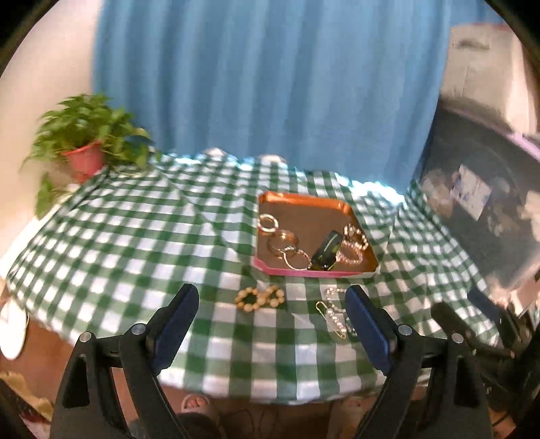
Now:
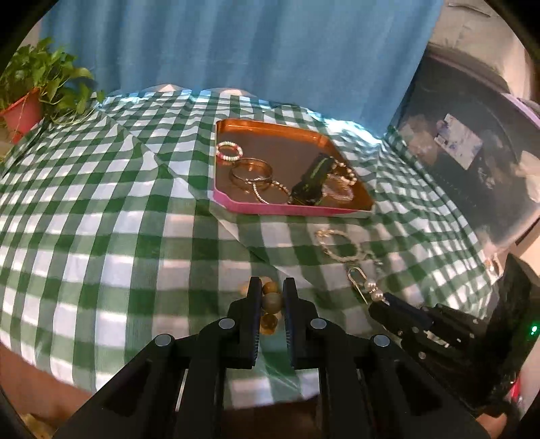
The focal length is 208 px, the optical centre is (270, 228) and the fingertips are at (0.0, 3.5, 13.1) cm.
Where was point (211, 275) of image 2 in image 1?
[250, 315]
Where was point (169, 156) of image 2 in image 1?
[222, 226]
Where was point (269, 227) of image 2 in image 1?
[291, 286]
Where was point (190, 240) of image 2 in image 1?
[237, 291]
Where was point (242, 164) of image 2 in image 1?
[277, 235]
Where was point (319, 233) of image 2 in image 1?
[327, 291]
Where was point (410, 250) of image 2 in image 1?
[406, 303]
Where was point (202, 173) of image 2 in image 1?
[247, 242]
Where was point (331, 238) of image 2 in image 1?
[336, 295]
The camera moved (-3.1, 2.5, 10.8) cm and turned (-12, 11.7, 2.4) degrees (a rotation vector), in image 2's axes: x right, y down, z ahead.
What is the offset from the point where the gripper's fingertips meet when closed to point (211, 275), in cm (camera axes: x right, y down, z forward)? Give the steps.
Same point in image 1: (250, 315)
Lens distortion: small
Corrected for the turn = (250, 315) rotated by (12, -11.7, -2.4) degrees = (211, 271)
Disparity in y = 271 - 275 = -4 px, too small to triangulate
Estimated depth: about 18.3 cm
Right of the camera: about -5.5 cm
Down from the camera: about 4.3 cm
Offset = (right, down, depth) - fingertips = (-5.5, 4.3, 18.3) - (0.0, 3.5, 13.1) = (-5.5, 0.8, 5.2) cm
Would the fingertips close on that exact spot? no
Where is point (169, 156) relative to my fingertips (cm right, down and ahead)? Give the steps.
Same point in image 1: (222, 226)
Lens distortion: too large to triangulate
Estimated depth: about 27.0 cm
Right of the camera: about -15.0 cm
Down from the camera: about -10.6 cm
Offset = (right, down, depth) - fingertips = (-15.0, -10.6, 27.0) - (0.0, 3.5, 13.1) = (-15.0, -14.1, 13.9) cm
Would the fingertips close on that exact spot? no
